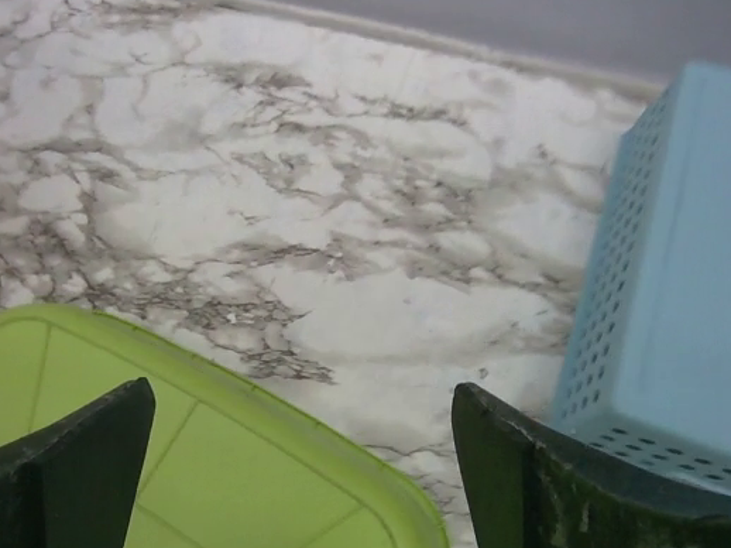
How far should you strafe to line up with the blue basket located at (662, 387)? Round it.
Answer: right: 0.19 meters
What's the remaining forward stroke to the blue basket located at (662, 387)? Round it.
Answer: 0.08 meters
Left or right of the gripper: the green tray located at (280, 545)?
Answer: left
From this vantage point, how far off is the green tray located at (280, 545)? Round it.
Answer: 0.28 meters
